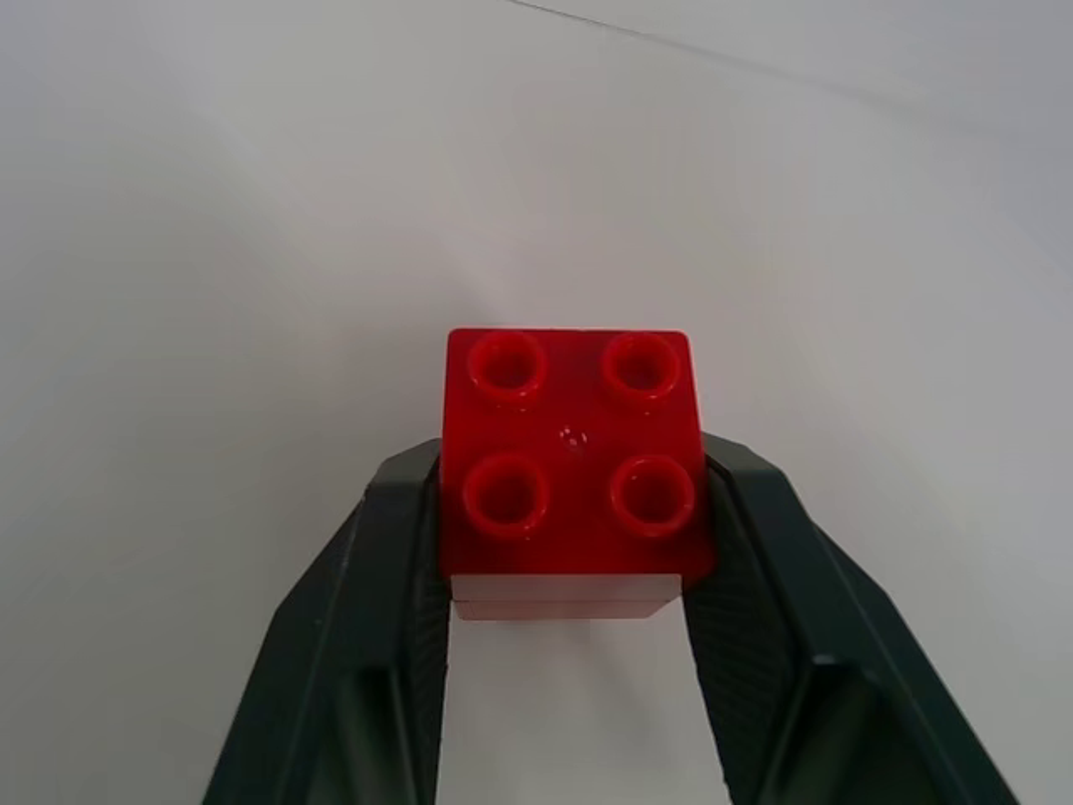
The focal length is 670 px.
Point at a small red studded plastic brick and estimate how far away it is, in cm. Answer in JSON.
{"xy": [570, 472], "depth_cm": 7.8}
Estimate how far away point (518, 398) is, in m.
0.08
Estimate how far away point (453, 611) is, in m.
0.09
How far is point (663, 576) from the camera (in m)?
0.07
